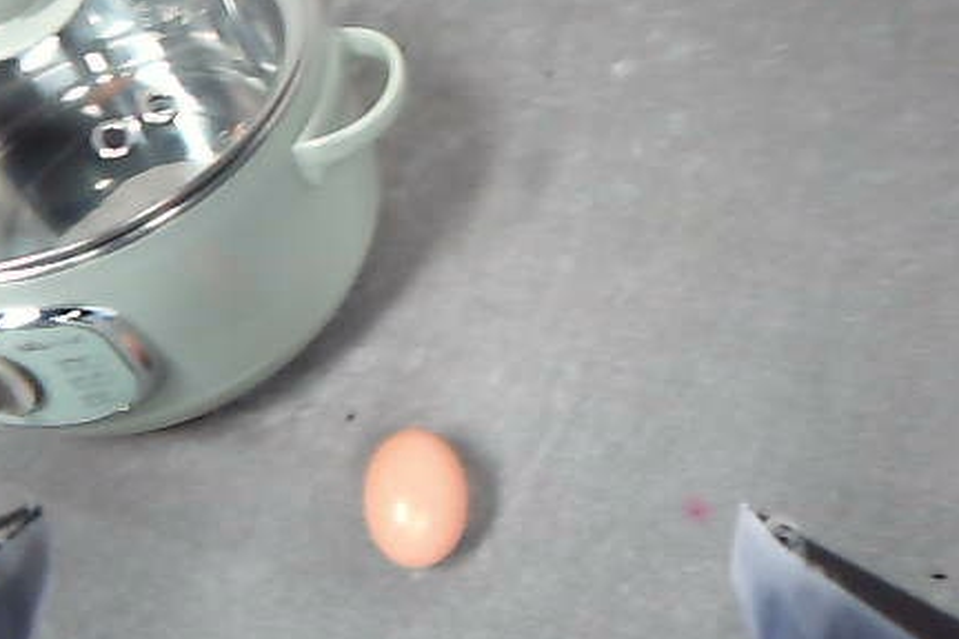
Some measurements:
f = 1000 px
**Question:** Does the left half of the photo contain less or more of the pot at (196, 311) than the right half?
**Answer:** More

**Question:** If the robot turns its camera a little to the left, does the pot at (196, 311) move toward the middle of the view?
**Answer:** Yes

